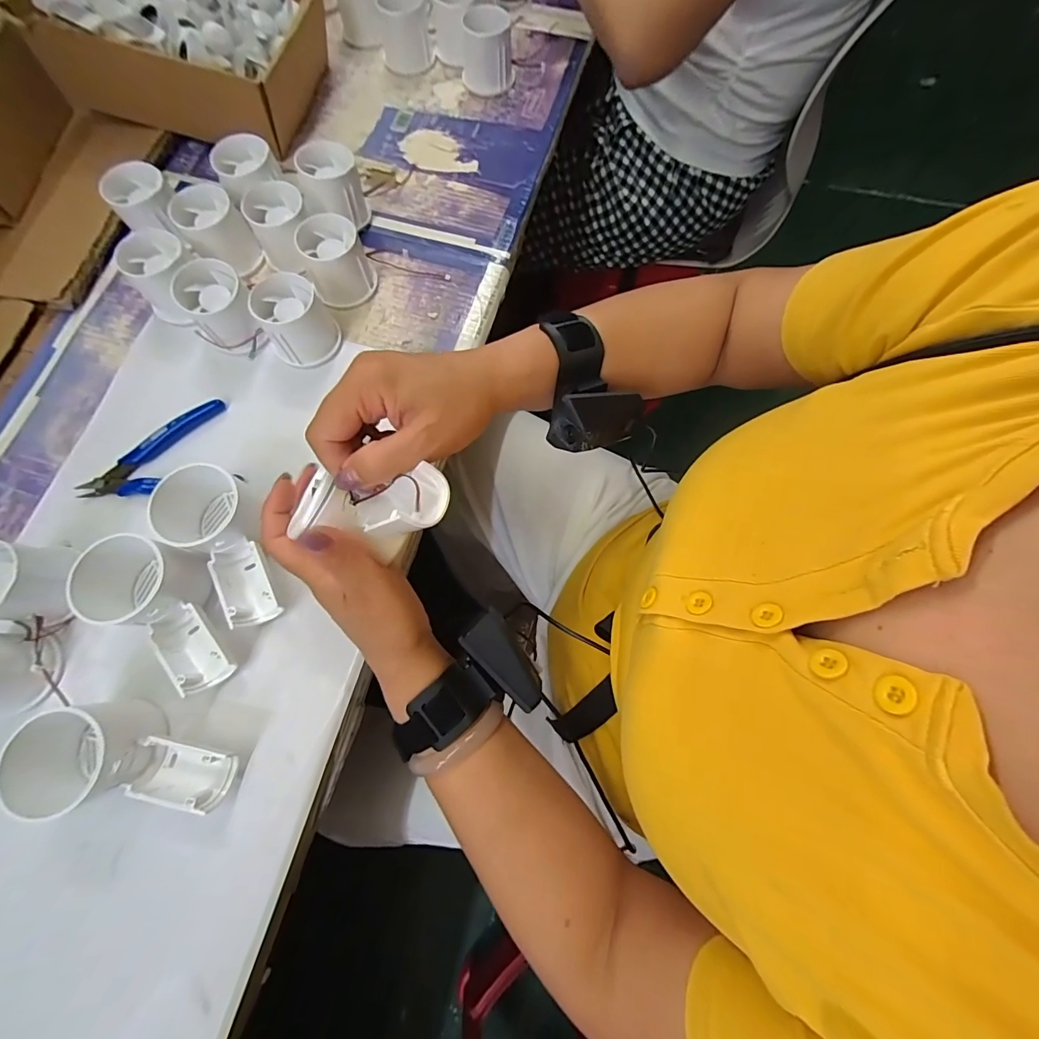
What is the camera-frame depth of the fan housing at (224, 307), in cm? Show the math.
Edge pixels: (182, 265), (257, 349)
Actual span across the line of sight ≈ 9.4 cm
Span in the image = √((257 − 182)² + (349 − 265)²) = 113 px
Focal length ≈ 440 px
Distance from the camera = focal length × actual span / span in the image = 440 × 9.4 / 113 = 36.6 cm
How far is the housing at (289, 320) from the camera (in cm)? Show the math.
Edge pixels: (267, 276), (323, 363)
Actual span across the line of sight ≈ 8.8 cm
Span in the image = √((323 − 267)² + (363 − 276)²) = 103 px
Distance from the camera = focal length × actual span / span in the image = 440 × 8.8 / 103 = 37.6 cm
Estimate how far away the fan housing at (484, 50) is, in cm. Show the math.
Edge pixels: (485, 3), (485, 97)
Actual span across the line of sight ≈ 10.2 cm
Span in the image = 97 − 3 = 94 px
Distance from the camera = focal length × actual span / span in the image = 440 × 10.2 / 94 = 47.7 cm
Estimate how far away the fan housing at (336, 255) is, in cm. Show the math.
Edge pixels: (314, 214), (356, 307)
Actual span across the line of sight ≈ 9.1 cm
Span in the image = √((356 − 314)² + (307 − 214)²) = 102 px
Distance from the camera = focal length × actual span / span in the image = 440 × 9.1 / 102 = 39.3 cm
